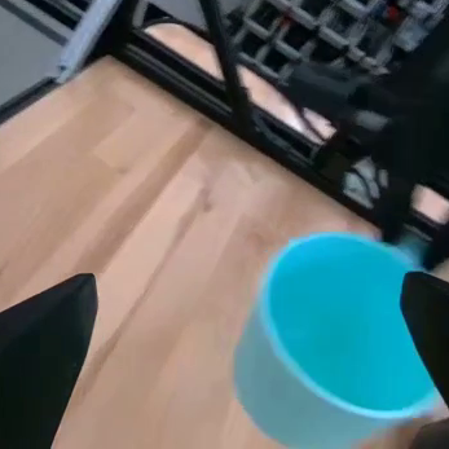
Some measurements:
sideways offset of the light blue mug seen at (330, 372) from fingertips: 6 centimetres right
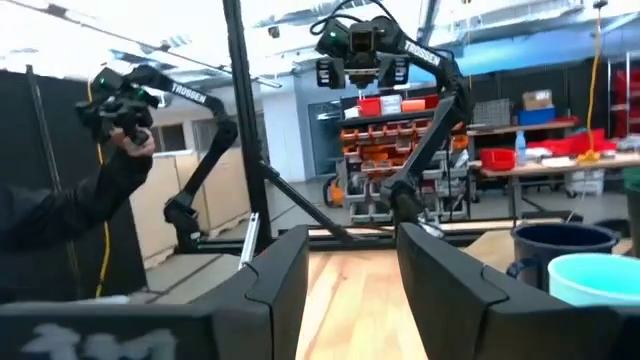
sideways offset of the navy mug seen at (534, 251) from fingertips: 23 centimetres right
